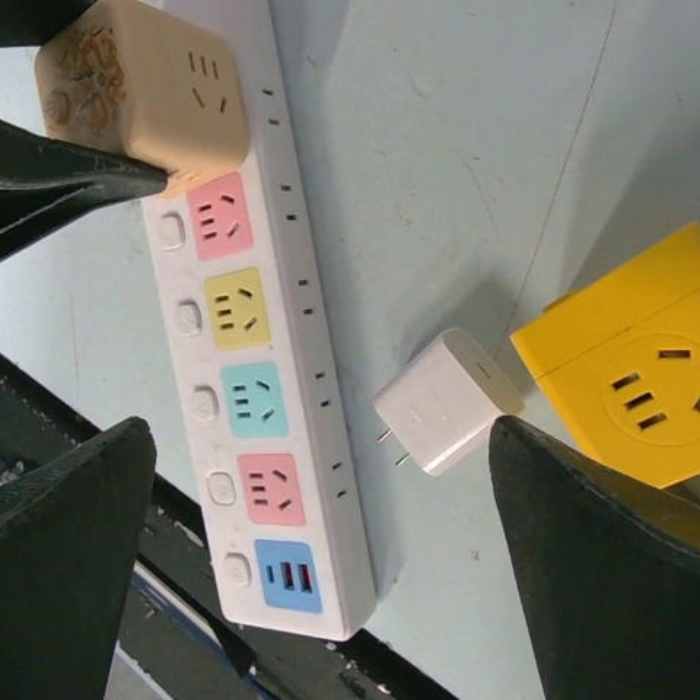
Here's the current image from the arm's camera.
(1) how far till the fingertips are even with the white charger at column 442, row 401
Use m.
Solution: 0.056m
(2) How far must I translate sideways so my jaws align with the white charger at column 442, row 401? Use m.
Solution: Right: 0.047m
